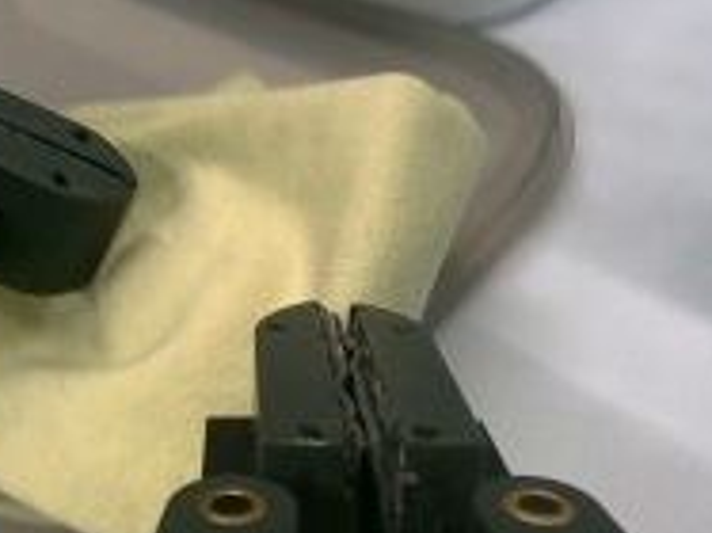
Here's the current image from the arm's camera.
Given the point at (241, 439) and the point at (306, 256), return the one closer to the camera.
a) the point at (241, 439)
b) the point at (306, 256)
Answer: a
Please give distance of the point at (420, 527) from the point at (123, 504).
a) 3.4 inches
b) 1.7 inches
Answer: b
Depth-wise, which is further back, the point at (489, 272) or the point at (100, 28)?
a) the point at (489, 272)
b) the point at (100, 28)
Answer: b
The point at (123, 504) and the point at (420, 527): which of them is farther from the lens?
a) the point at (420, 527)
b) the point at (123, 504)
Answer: b
